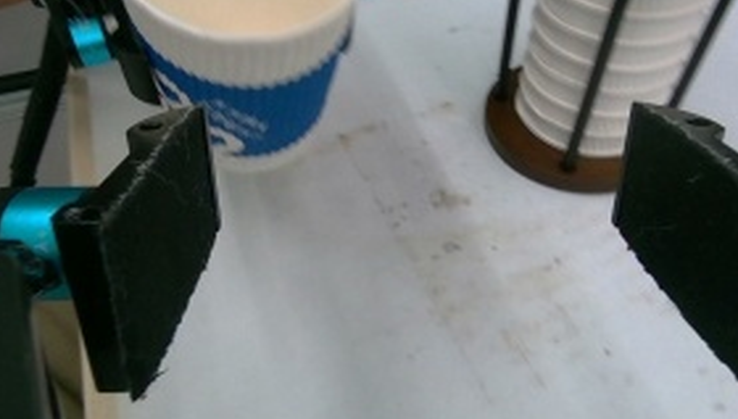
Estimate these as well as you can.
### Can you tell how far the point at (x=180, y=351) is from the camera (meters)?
~0.254 m

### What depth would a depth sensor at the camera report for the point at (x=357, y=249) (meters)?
~0.285 m

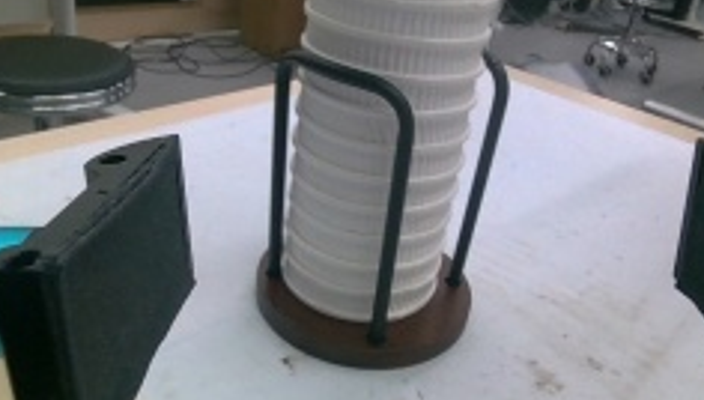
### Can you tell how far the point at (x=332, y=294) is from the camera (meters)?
~0.292 m

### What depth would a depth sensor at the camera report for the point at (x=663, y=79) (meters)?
~3.206 m

